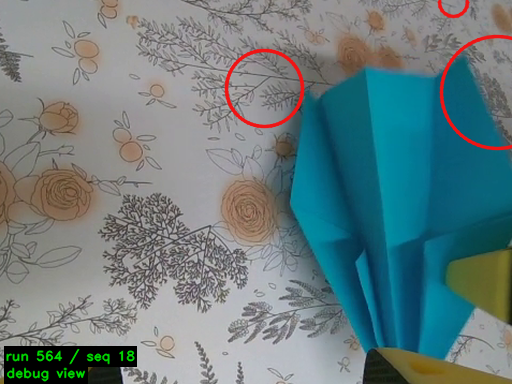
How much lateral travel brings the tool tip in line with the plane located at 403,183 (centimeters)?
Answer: 9.7 centimetres right
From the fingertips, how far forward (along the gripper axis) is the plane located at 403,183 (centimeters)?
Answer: 15.9 centimetres
